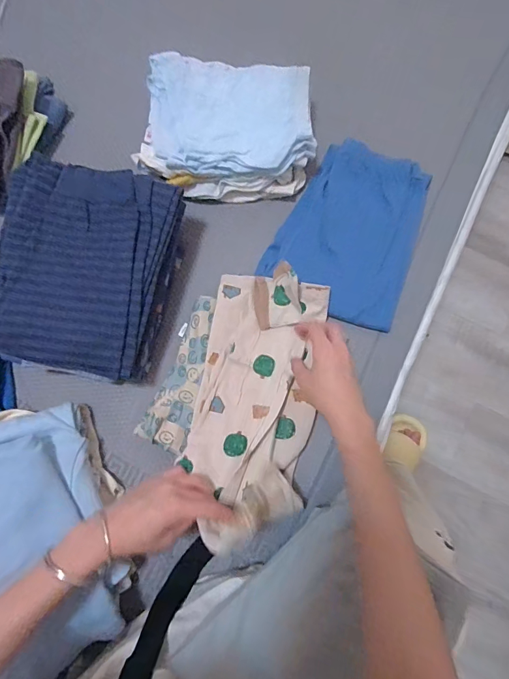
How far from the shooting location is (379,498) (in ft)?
1.140

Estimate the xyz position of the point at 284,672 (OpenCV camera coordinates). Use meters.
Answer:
(0.027, 0.298, 0.344)

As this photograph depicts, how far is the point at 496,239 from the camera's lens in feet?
3.869

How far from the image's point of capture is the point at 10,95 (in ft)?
1.788

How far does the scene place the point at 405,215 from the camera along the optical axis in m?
0.575

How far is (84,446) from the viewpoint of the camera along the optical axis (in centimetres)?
47.5

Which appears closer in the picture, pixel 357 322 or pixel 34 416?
pixel 34 416

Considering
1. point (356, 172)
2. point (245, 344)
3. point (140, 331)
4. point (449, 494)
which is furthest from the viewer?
point (449, 494)

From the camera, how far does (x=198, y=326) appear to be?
526 millimetres

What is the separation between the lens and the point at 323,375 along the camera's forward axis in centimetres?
42.4

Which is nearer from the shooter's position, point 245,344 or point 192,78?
point 245,344

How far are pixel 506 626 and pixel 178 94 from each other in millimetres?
1277

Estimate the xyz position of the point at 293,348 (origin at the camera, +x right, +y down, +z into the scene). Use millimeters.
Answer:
(52, 13, 516)

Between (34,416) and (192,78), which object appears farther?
(192,78)

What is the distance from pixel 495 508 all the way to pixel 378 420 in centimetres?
65.9

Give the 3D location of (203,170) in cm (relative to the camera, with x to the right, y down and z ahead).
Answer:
(-7.1, -23.8, 54.1)

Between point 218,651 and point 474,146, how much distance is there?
76.7 cm

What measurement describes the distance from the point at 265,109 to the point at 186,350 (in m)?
0.380

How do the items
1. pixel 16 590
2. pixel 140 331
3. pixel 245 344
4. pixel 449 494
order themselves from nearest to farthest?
pixel 16 590
pixel 140 331
pixel 245 344
pixel 449 494

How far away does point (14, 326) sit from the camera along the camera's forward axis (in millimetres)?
451

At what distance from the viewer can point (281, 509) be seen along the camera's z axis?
44.4 centimetres

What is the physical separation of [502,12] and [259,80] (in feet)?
1.584
